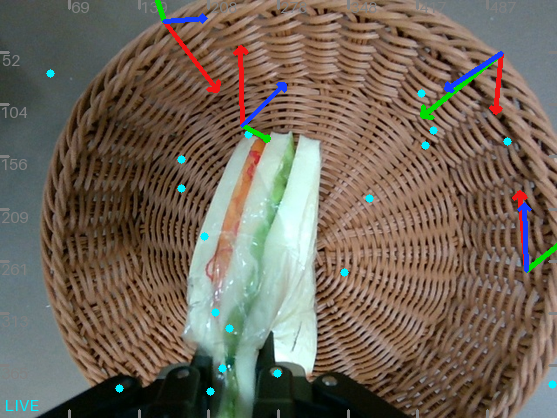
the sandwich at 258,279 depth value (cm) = 15
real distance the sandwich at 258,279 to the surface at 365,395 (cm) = 6
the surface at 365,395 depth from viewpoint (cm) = 10
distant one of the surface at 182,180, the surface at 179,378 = surface at 182,180
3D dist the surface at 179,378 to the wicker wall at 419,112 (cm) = 18
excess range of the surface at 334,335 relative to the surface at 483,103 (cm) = 7
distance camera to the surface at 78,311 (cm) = 21
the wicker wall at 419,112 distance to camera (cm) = 20
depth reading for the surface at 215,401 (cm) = 12
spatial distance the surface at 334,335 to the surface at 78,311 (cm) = 17
